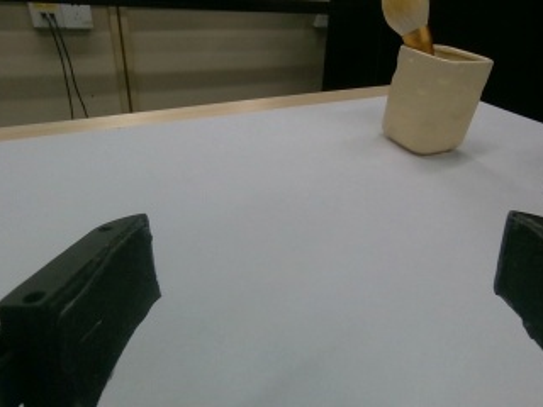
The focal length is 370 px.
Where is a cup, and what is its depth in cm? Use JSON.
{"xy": [435, 99], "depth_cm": 39.1}
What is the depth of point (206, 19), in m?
1.437
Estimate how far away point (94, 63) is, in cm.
129.8
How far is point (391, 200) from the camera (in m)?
0.339
